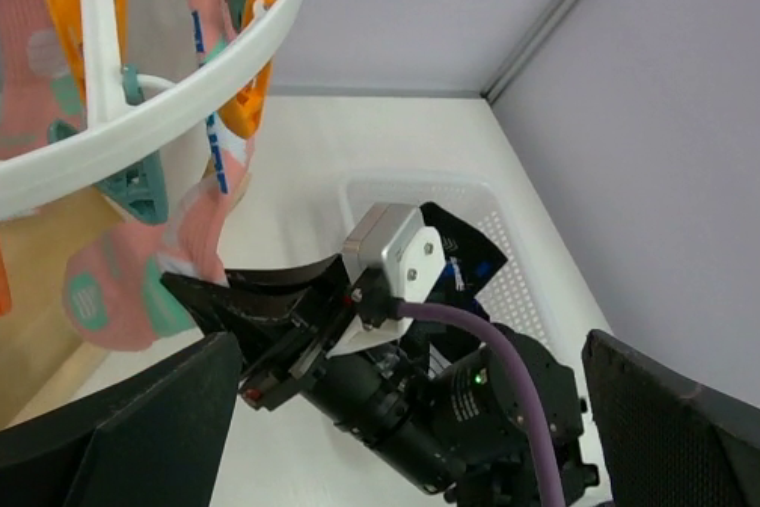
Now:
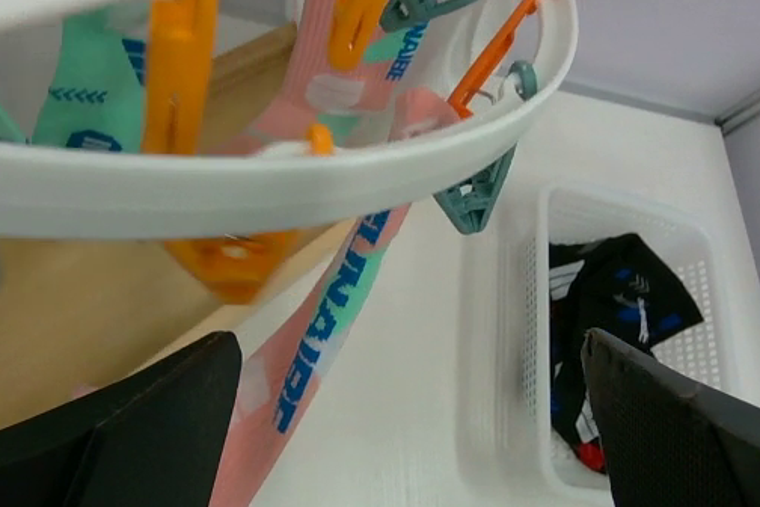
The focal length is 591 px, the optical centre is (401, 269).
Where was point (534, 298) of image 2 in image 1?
hidden
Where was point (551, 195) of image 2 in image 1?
[348, 187]
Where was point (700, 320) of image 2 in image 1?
[505, 261]
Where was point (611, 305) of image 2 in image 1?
hidden
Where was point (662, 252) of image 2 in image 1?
[461, 213]
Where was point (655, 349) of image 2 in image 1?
[478, 297]
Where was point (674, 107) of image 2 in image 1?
[442, 89]
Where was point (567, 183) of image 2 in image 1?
[360, 173]
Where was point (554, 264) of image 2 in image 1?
hidden
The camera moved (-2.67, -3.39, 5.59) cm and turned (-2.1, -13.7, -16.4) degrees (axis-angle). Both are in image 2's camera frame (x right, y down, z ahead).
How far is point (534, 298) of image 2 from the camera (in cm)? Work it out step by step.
Match in image 1: hidden, so can't triangulate
Depth ≈ 63.7 cm
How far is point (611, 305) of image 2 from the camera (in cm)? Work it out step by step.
Match in image 1: hidden, so can't triangulate
Depth ≈ 68.2 cm
